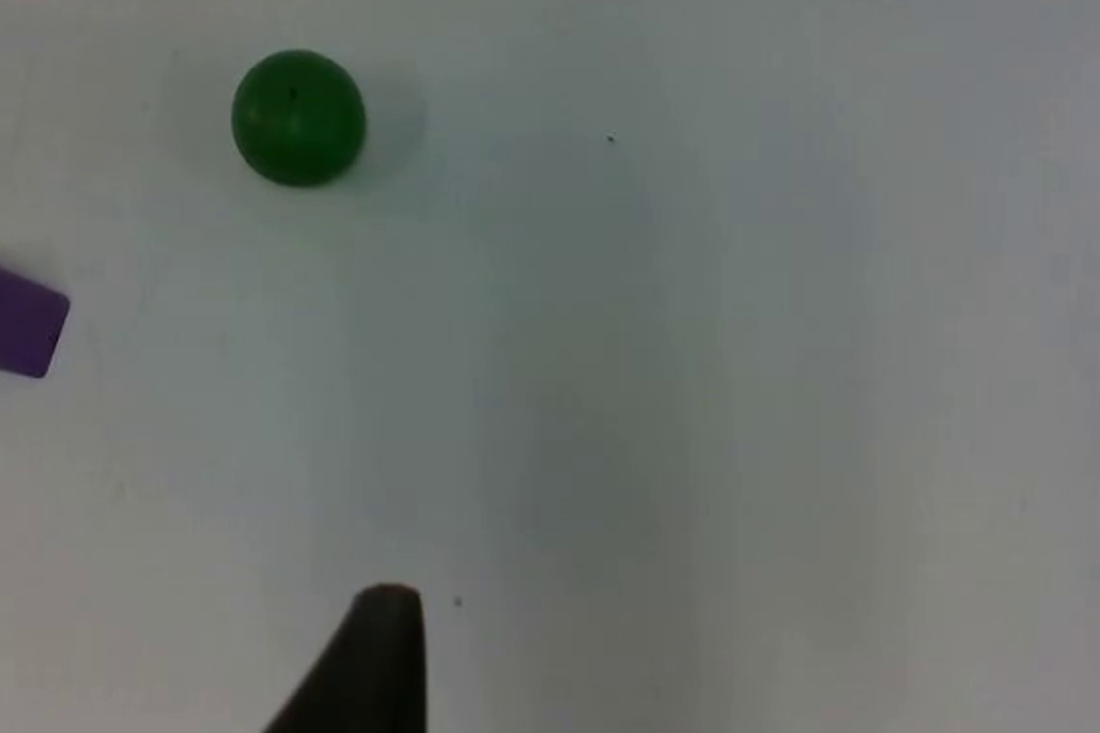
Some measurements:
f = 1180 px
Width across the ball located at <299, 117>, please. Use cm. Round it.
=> 4 cm
